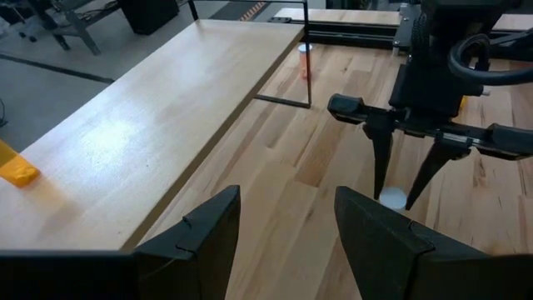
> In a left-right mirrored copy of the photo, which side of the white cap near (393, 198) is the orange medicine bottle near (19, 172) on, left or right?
right
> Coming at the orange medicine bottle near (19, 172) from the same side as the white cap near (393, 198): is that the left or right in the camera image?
right
